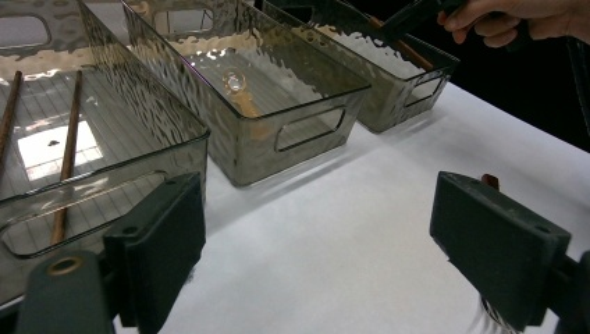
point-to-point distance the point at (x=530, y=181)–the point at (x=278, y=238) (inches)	13.1
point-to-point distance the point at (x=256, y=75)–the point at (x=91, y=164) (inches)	9.5
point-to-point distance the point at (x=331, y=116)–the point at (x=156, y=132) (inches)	7.5
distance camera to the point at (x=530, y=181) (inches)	14.5
